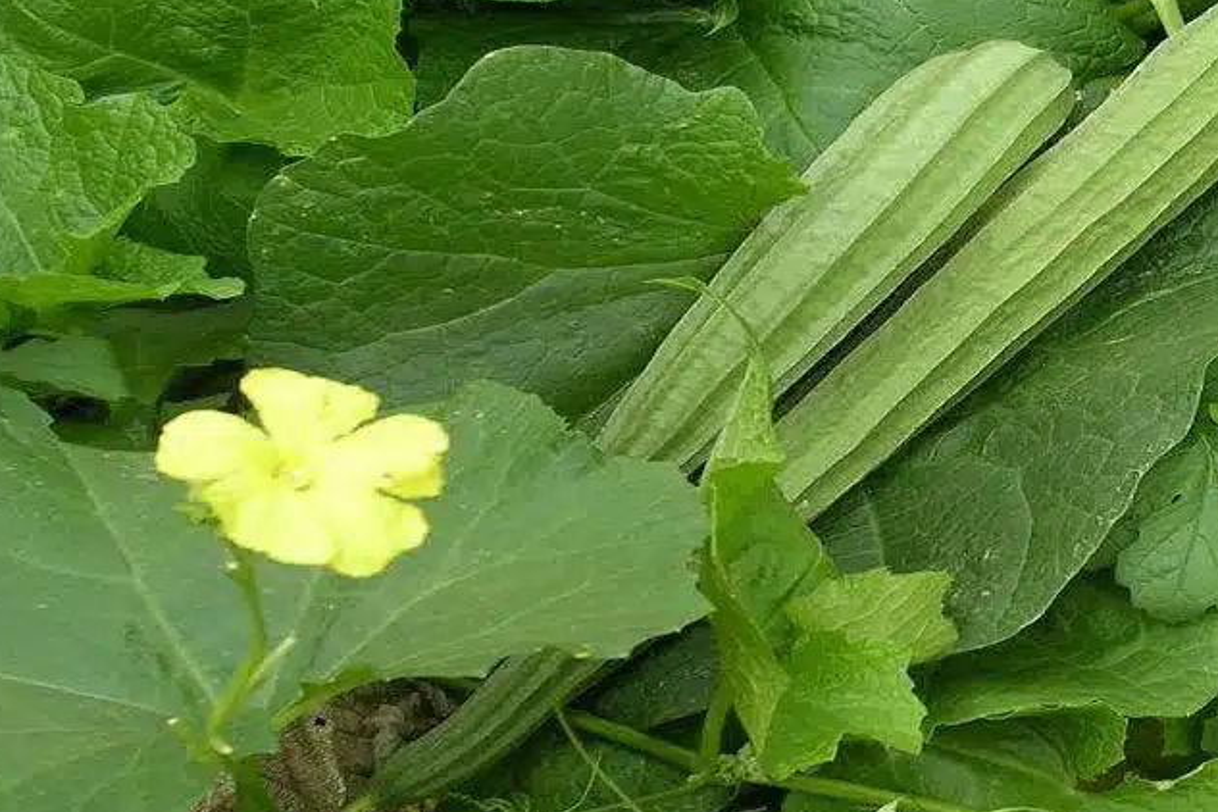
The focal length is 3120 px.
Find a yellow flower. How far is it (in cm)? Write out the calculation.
Pixel: (310, 472)
Edges: (160, 441), (437, 493)
Size in the image = sqrt((437 - 160)**2 + (493 - 441)**2) = 282 px
Real size ~ 6.5 cm
Depth = focal length * real size / size in the image = 3120 * 6.5 / 282 = 71.9 cm
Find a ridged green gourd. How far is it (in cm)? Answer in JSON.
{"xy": [1061, 233], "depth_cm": 102.9}
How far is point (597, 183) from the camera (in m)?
0.97
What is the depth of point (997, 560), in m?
0.99
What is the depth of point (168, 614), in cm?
84.2
